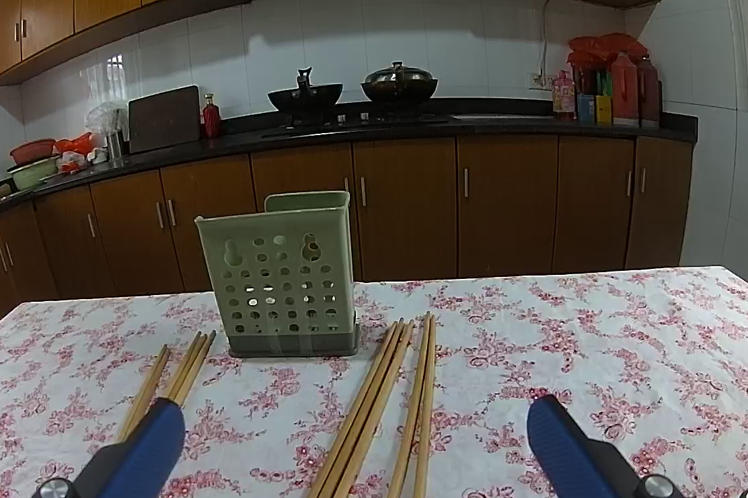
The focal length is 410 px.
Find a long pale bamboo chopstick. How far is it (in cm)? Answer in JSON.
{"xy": [358, 457], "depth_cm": 26.4}
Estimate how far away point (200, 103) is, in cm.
184.2
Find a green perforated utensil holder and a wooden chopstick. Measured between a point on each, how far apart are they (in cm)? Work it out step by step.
Green perforated utensil holder: pixel (279, 265), depth ~ 35.0 cm
Wooden chopstick: pixel (421, 363), depth ~ 36.0 cm
Difference across the image ~ 15.0 cm
Depth difference = 36.0 - 35.0 = 1.0 cm
Total distance = sqrt(difference across the image**2 + depth difference**2) = sqrt(15.0**2 + 1.0**2) = 15.0 cm
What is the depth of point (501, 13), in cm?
164.0
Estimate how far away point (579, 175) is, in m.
1.423
